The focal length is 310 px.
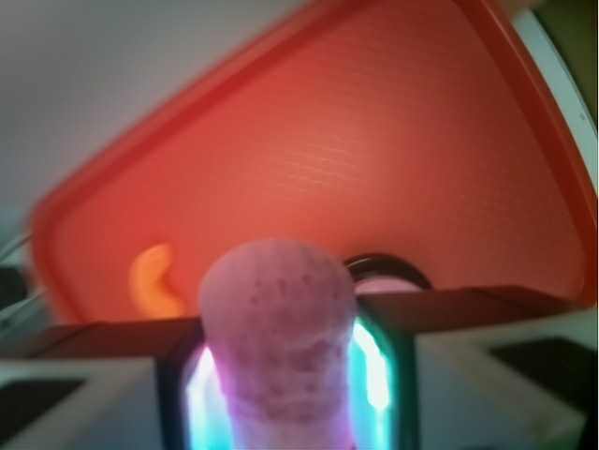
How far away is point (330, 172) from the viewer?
0.22 m

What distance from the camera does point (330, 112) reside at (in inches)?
8.57

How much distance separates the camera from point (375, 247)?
22.6 centimetres

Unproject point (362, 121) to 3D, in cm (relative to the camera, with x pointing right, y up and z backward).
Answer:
(5.5, 7.6, -21.6)

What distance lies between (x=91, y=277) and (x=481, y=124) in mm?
328

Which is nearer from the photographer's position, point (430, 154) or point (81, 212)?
point (430, 154)

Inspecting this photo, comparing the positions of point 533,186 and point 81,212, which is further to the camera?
point 81,212

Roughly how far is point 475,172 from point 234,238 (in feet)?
0.59

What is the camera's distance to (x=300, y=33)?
207 mm

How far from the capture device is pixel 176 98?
0.22 metres

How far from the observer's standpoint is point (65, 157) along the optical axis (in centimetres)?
24.3

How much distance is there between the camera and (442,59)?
20.4cm

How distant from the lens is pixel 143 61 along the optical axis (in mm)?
224

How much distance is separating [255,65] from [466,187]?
0.566ft

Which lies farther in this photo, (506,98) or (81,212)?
(81,212)

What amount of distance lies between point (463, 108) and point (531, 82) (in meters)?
0.04

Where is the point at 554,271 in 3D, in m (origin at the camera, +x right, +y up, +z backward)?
(0.201, -0.031, -0.214)

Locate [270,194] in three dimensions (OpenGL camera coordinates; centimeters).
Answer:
(-1.1, 2.6, -23.0)

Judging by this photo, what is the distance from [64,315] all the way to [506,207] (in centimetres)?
36.8

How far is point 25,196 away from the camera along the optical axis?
0.826 ft

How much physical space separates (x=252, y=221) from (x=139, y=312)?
0.413ft
